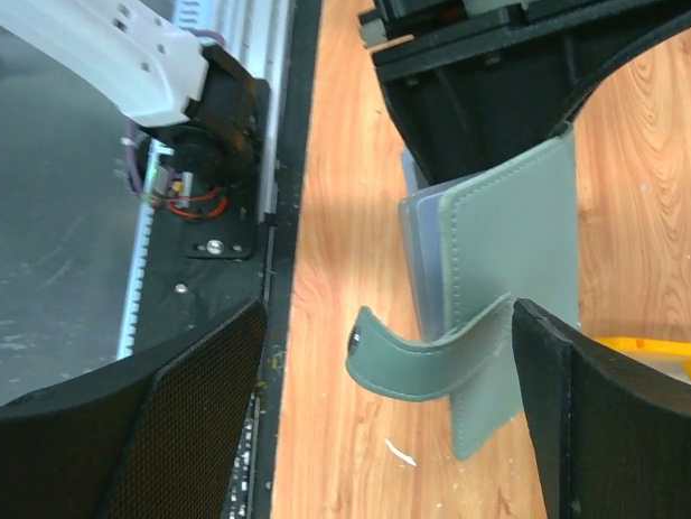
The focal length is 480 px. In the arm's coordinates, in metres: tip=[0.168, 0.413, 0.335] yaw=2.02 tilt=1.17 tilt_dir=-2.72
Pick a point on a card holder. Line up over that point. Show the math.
Card holder: pixel (489, 226)
Going straight down, the gripper lands at: (378, 370)
Error right in the picture ≈ 0.028 m
Error up in the picture ≈ 0.022 m
Picture right, in the arm's axes = (cos(yaw), sin(yaw)) = (cos(2.02), sin(2.02)) = (-0.434, 0.901)
Picture up, in the arm's axes = (-sin(yaw), cos(yaw)) = (-0.901, -0.434)
Move = error right * picture right + error up * picture up = 0.028 * (-0.434, 0.901) + 0.022 * (-0.901, -0.434) = (-0.032, 0.016) m
Target = tip + move = (0.168, 0.413) + (-0.032, 0.016) = (0.136, 0.429) m
Distance to move = sqrt((-0.032)^2 + 0.016^2) = 0.036 m
Lined up to begin with (within 0.02 m)? 0.036 >= 0.02, so no
